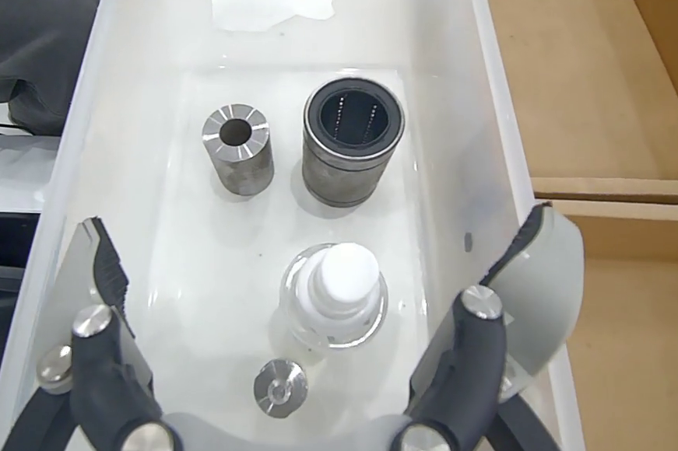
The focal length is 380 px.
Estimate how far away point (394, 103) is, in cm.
19.5
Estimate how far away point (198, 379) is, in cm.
21.3
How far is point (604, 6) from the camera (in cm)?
31.4
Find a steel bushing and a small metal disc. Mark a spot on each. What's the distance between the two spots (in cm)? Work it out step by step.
Steel bushing: at (238, 148), depth ~ 20.8 cm
Small metal disc: at (281, 388), depth ~ 16.5 cm
Gap across the image ~ 11.6 cm
Depth gap = 20.8 - 16.5 = 4.3 cm
Straight-line distance = sqrt(gap across the image**2 + depth gap**2) = sqrt(11.6**2 + 4.3**2) = 12.4 cm
